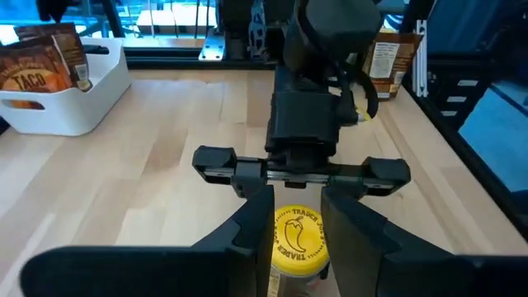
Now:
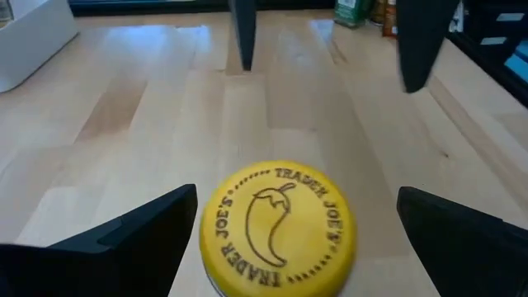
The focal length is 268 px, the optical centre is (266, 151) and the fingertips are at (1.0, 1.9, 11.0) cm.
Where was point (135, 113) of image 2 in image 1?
[182, 155]
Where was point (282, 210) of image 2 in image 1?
[299, 229]
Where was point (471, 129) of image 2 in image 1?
[422, 179]
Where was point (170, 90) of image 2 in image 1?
[205, 137]
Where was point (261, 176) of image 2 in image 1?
[287, 213]
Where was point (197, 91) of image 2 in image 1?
[226, 140]
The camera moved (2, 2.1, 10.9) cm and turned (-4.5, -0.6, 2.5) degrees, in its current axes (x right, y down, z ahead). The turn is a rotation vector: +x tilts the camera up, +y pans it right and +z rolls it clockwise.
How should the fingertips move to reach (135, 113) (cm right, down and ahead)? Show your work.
Match in image 1: (182, 155)
Lens distortion: small
With the camera's turn undone = (182, 155) rotated by (4.5, 0.6, -2.5) degrees = (185, 138)
Parallax in x = 185 − 135 = 50 px
Pixels from centre = 185 − 266 = -81 px
Depth = (focal length × move right − pixels from centre × move ahead) / parallax = (268 × 2 − (-81) × 10.9) / 50 = (536 − (-882.9)) / 50 = 1418.9 / 50 = 28.4 cm
Right of the camera = (x − centre x) × depth / focal length = (135 − 266) × 28.4 / 268 = -13.9 cm
Down from the camera = (y − centre y) × depth / focal length = (113 − 151) × 28.4 / 268 = -4.0 cm
Offset = (right, down, depth) − fingertips = (-13.9, -4.0, 28.4) − (1.0, 1.9, 11.0) = (-14.9, -5.9, 17.4) cm
Would the fingertips close on that exact spot? no
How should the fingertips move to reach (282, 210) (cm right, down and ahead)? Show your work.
Match in image 1: (299, 229)
Lens distortion: small, but the parallax is too slight for a reliable depth
Depth ≈ 8.0 cm
Right of the camera = (x − centre x) × depth / focal length = (282 − 266) × 8.0 / 268 = 0.5 cm
Down from the camera = (y − centre y) × depth / focal length = (210 − 151) × 8.0 / 268 = 1.8 cm
Offset = (right, down, depth) − fingertips = (0.5, 1.8, 8.0) − (1.0, 1.9, 11.0) = (-0.5, -0.1, -3.0) cm
Would the fingertips close on that exact spot? maybe
